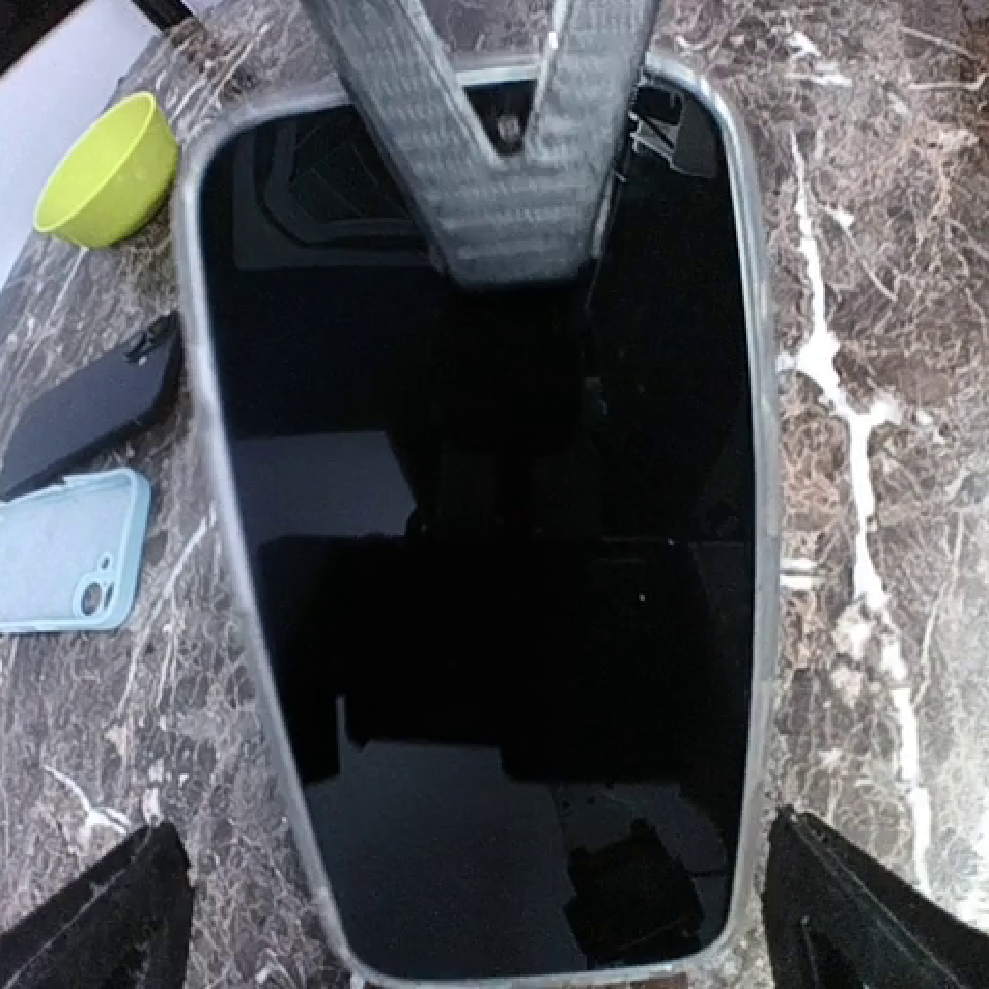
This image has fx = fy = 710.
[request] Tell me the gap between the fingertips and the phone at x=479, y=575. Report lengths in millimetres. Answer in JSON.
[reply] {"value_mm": 43}
